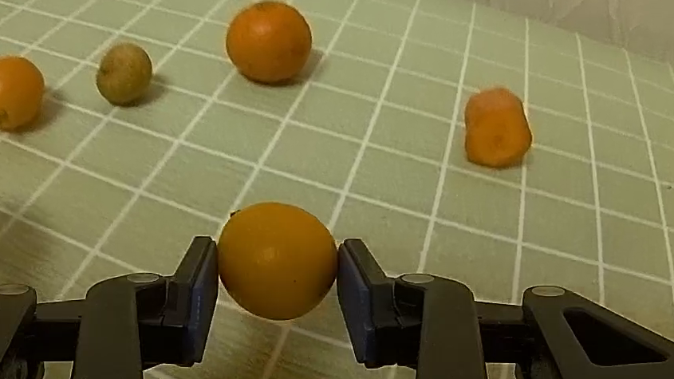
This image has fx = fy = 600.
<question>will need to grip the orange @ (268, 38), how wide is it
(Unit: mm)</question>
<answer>About 42 millimetres, judging by the image.</answer>
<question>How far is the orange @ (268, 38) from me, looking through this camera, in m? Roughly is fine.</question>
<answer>Close to 0.29 metres.</answer>
